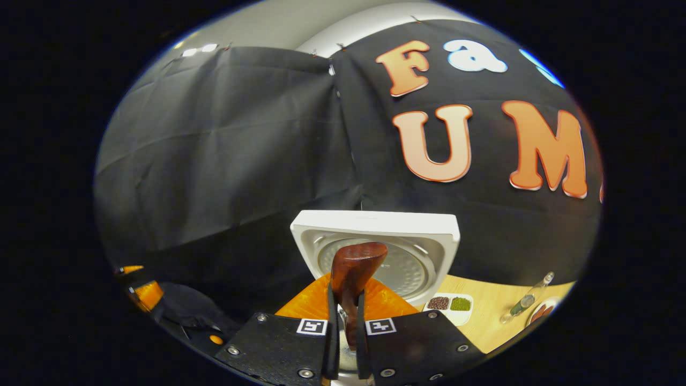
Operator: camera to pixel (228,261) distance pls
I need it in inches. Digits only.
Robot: 21.1
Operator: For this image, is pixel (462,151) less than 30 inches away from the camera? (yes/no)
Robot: yes
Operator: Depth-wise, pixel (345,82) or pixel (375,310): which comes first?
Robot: pixel (375,310)
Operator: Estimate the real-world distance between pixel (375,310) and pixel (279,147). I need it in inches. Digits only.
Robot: 31.9
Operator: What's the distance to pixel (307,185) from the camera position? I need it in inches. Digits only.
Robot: 33.3
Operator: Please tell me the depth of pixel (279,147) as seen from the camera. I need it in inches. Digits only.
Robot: 29.1
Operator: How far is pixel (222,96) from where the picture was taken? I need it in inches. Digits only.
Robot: 20.1
